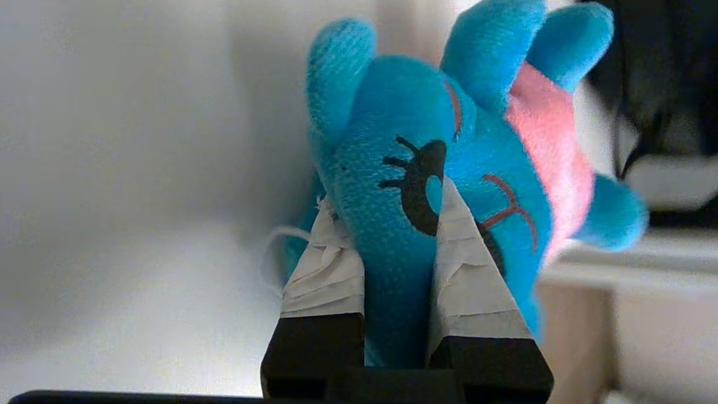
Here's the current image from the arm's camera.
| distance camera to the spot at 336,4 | 19.3 cm |
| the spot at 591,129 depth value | 42.9 cm |
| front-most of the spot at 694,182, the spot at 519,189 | the spot at 519,189 |
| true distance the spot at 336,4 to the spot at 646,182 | 46.3 cm |
